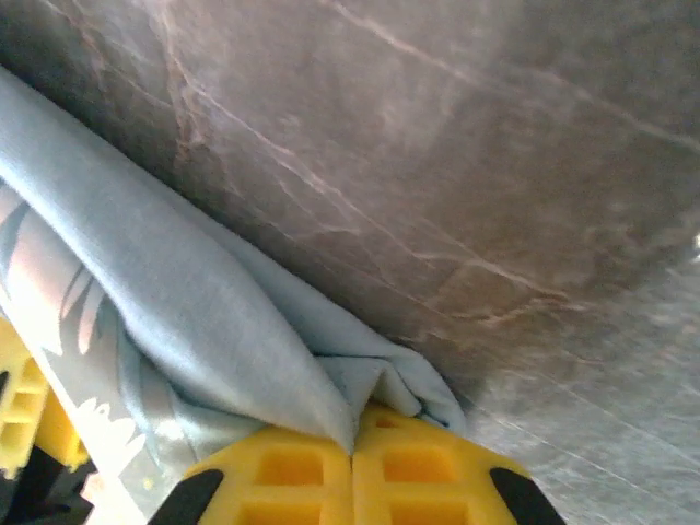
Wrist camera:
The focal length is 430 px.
### How far off is the spot at pixel x=148, y=394 from whoever took this picture? Report lengths in centimetres.
That's 7.3 centimetres.

### What depth does the camera see the spot at pixel x=229, y=408 at? Report lengths in centimetres.
Estimated at 7.1 centimetres.

### I'd like the distance from the camera to the spot at pixel x=268, y=337. Report lengths in centimetres.
Roughly 6.8 centimetres.

### Let me know the depth of the spot at pixel x=487, y=398. Report lengths in centimetres.
Looks like 7.8 centimetres.

### Calculate the distance from the spot at pixel x=148, y=394 to the spot at pixel x=242, y=359. Report lengths in centimetres.
2.0 centimetres or so.

### Estimate the true distance between the spot at pixel x=363, y=395 and the spot at pixel x=229, y=408. Report lengths in centimetres.
approx 2.3 centimetres

### Could you estimate how far the spot at pixel x=242, y=359 is from the camera? Report lengths in centimetres.
Roughly 6.8 centimetres from the viewpoint.

